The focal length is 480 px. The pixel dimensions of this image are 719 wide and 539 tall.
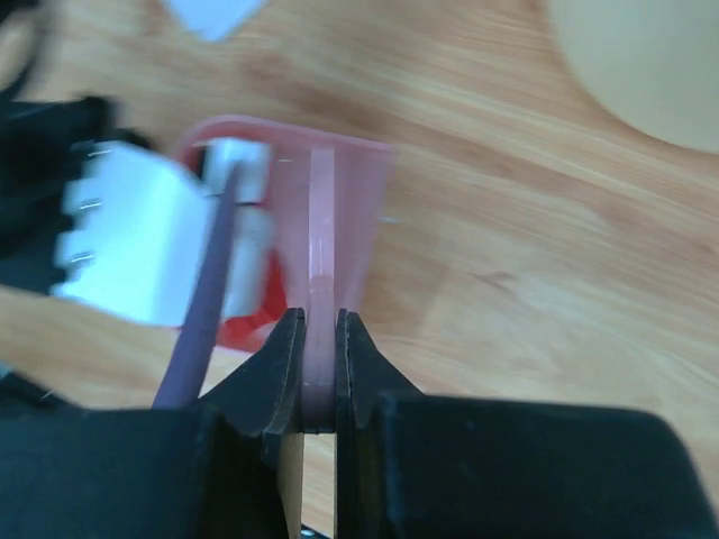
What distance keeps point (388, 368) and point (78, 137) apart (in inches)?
5.94

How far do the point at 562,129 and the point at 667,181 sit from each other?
6.3 cm

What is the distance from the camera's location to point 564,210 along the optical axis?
0.286m

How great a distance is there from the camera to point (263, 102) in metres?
0.305

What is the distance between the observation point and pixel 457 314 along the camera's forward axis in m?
0.299

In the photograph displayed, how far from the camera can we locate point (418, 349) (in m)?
0.304

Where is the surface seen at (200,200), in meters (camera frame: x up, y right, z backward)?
(0.023, -0.053, -0.157)

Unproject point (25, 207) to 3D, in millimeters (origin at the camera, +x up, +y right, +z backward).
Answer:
(22, -119, -161)

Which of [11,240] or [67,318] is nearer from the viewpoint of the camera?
[11,240]

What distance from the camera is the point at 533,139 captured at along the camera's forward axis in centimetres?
28.5

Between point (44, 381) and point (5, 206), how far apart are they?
0.249 meters

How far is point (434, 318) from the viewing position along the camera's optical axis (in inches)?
11.85

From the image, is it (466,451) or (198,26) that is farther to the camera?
(198,26)

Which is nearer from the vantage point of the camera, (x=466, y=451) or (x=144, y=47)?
(x=466, y=451)

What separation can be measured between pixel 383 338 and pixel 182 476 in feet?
0.896

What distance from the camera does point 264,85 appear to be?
30.5cm

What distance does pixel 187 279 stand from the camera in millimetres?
162

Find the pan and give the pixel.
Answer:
(321, 236)
